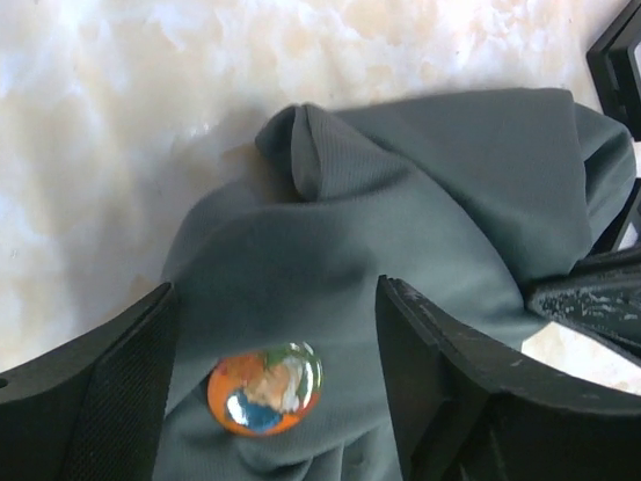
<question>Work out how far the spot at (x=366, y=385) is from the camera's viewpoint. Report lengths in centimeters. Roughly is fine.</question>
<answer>20 centimeters</answer>
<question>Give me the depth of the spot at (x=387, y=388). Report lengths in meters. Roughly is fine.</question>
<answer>0.15 meters</answer>
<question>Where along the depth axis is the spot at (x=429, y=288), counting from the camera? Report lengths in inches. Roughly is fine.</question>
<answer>7 inches</answer>
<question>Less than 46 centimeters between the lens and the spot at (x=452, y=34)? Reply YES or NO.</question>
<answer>YES</answer>
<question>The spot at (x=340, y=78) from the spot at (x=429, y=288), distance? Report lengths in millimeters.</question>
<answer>98 millimeters</answer>
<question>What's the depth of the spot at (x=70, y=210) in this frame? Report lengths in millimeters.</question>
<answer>160 millimeters</answer>
